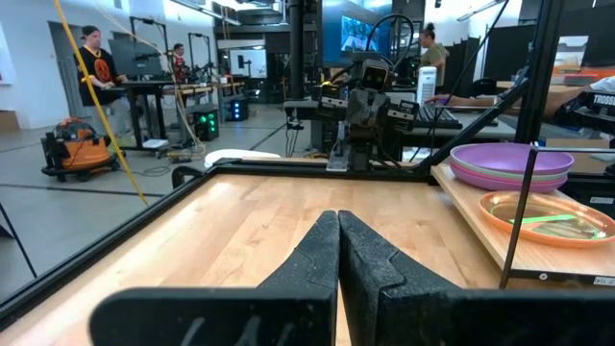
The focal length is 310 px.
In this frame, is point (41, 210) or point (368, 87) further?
point (41, 210)

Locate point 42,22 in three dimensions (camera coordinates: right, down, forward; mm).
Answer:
(-3970, -2278, 4581)

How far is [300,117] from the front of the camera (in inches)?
48.43

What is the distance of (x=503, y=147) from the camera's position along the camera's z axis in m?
0.646

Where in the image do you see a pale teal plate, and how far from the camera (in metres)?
(495,173), 0.527 metres

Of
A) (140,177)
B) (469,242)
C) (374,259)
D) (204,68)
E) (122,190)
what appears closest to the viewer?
(374,259)

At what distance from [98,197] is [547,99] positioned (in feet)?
10.716

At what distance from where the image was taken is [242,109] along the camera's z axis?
16.380 ft

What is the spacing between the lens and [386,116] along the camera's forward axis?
0.574 metres

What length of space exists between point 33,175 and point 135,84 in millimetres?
1506

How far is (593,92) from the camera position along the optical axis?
81.2 centimetres

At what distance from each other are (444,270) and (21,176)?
174.28 inches

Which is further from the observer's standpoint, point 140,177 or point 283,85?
point 283,85

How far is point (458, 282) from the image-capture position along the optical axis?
0.382 meters

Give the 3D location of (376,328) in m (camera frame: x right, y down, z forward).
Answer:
(0.014, 0.032, 0.065)

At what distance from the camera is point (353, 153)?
757 millimetres

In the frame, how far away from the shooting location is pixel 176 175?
733 mm

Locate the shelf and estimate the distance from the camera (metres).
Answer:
(472, 213), 0.464 metres

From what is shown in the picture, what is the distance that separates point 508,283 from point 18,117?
6086mm
